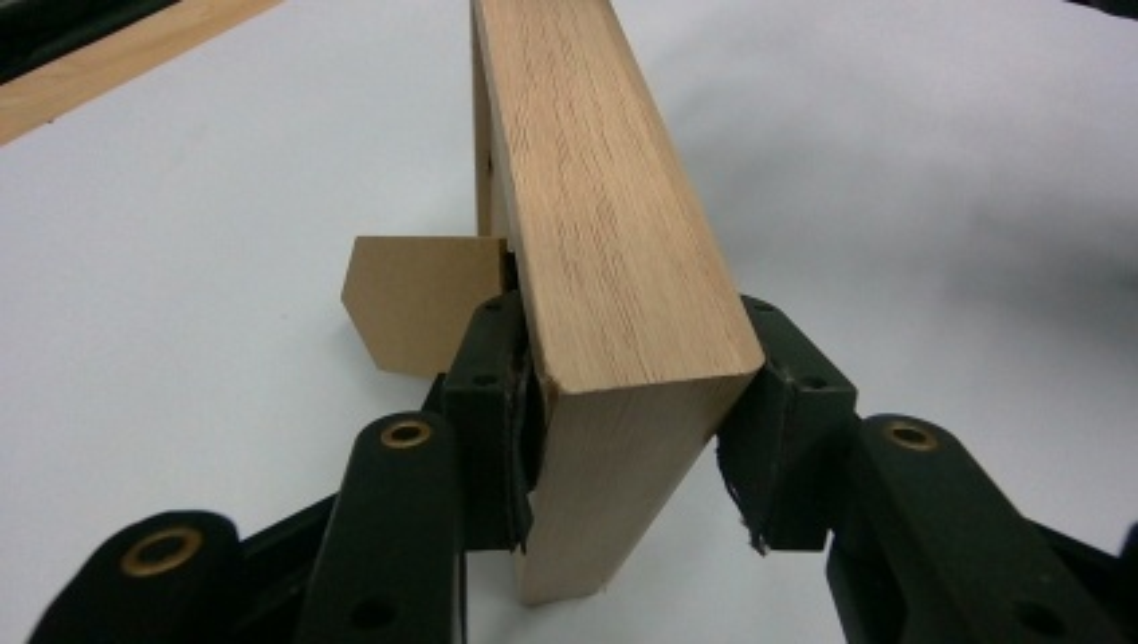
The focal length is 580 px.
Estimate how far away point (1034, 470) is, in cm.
18.5
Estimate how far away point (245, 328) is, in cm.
21.8
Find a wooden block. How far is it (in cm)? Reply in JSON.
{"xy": [650, 355], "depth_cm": 6.2}
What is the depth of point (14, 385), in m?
0.205
